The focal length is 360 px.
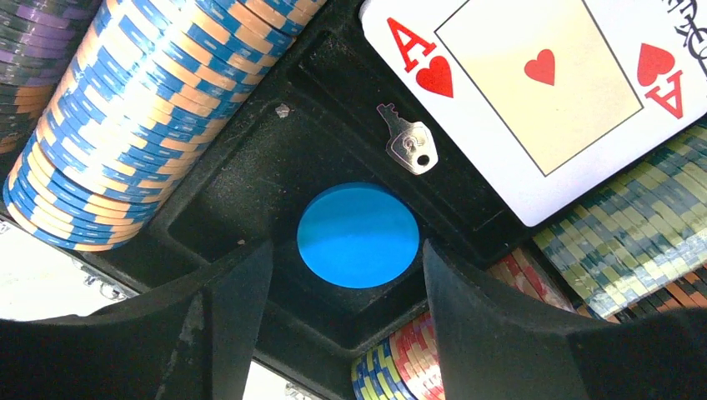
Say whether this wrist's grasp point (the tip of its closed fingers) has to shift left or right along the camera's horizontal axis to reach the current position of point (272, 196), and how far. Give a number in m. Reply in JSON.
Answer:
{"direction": "left", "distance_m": 0.029}

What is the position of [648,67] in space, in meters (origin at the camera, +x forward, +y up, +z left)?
(0.102, 0.037, -0.082)

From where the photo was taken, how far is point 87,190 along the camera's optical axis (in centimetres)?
9.9

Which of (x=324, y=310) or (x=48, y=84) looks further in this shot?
(x=324, y=310)

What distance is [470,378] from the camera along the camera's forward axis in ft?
0.283

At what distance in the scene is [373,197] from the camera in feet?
0.460

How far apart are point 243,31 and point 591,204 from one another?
0.120 m

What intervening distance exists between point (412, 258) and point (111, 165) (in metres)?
0.111

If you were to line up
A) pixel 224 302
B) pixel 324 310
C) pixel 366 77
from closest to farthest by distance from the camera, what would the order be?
1. pixel 224 302
2. pixel 366 77
3. pixel 324 310

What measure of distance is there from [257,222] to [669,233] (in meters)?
0.143

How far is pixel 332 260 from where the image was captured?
0.502 ft

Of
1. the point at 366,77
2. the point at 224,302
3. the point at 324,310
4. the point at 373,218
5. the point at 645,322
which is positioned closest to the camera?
the point at 645,322

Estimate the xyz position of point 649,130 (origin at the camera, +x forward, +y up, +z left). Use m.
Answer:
(0.111, 0.021, -0.089)

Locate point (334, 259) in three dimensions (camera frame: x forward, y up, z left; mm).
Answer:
(153, -26, 11)

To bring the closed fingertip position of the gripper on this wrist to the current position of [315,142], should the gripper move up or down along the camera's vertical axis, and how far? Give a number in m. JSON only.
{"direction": "up", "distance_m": 0.039}

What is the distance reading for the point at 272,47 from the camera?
90 millimetres

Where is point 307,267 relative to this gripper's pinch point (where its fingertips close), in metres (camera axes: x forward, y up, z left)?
(0.012, -0.012, 0.018)

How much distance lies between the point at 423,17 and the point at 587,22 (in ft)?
0.145

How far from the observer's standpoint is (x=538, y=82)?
0.104 meters

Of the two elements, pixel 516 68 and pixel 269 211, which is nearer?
pixel 516 68

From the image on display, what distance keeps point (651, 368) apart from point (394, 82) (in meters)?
0.093

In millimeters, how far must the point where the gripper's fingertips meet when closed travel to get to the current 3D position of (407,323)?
44

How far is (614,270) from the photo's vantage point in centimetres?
11.6

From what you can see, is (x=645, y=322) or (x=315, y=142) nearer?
(x=645, y=322)

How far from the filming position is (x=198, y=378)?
84mm

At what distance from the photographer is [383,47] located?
99 mm

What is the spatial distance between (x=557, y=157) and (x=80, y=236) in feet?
0.492
